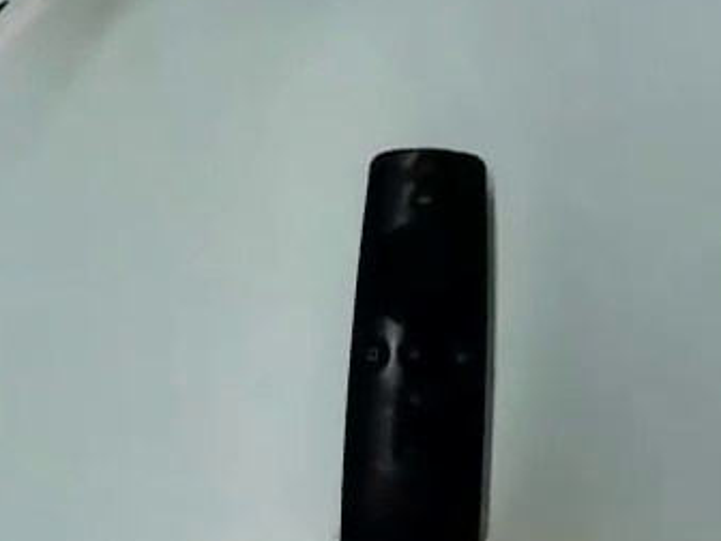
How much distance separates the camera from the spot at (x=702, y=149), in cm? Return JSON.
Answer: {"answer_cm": 14.1}
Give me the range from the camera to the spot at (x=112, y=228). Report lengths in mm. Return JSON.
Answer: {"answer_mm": 172}
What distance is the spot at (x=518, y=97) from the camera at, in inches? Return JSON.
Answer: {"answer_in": 6.3}
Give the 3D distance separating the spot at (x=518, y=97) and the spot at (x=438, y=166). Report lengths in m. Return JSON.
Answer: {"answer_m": 0.064}
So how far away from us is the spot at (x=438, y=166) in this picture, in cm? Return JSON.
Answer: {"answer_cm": 12.5}
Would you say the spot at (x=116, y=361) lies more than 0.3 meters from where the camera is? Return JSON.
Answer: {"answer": false}
